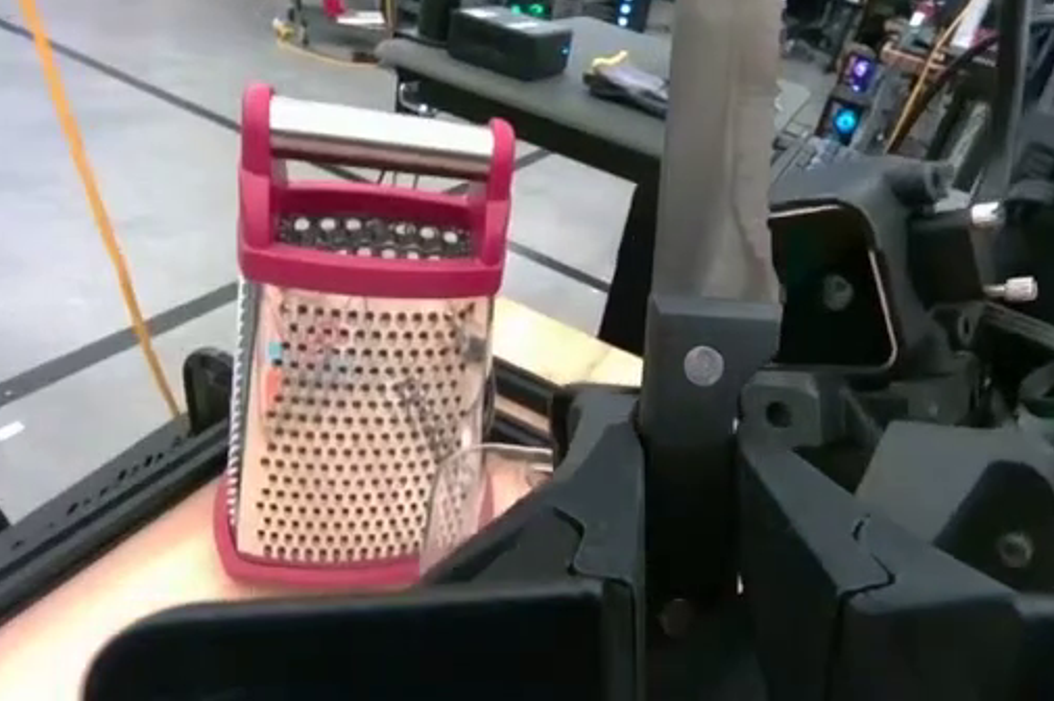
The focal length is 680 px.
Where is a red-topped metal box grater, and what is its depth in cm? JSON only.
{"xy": [372, 255], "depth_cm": 30.3}
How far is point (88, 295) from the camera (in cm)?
184.8
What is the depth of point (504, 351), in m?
0.583
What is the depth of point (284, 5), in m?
4.628
